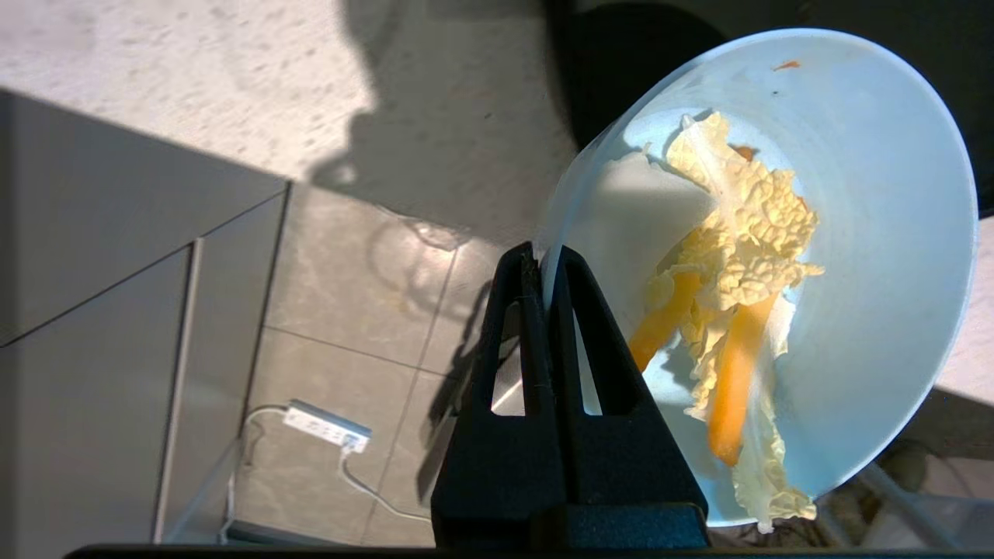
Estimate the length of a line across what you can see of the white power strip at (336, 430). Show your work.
Physical span ~ 21.3 cm
Endpoints: (287, 410), (367, 443)
Span in pixels = sqrt((367 - 287)**2 + (443 - 410)**2) = 87 px
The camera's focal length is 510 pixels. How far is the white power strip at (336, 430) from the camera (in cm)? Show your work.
Depth = focal length * physical span / span in pixels = 510 * 21.3 / 87 = 124.9 cm
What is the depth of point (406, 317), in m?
1.20
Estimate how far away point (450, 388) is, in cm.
127.4
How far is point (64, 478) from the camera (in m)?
0.52
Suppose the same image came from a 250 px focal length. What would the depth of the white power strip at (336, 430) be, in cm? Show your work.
Depth = focal length * physical span / span in pixels = 250 * 21.3 / 87 = 61.2 cm
